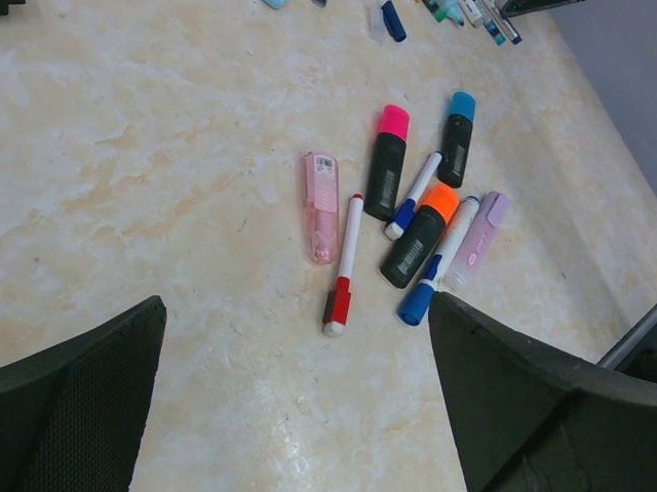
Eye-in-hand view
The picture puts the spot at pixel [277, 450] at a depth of 10.0 inches.
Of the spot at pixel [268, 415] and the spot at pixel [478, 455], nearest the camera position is the spot at pixel [478, 455].
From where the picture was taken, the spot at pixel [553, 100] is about 22.4 inches away.
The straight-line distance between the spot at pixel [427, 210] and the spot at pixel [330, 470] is 8.1 inches.
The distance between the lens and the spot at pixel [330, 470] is 10.5 inches.
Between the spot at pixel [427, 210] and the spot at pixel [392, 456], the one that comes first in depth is the spot at pixel [392, 456].
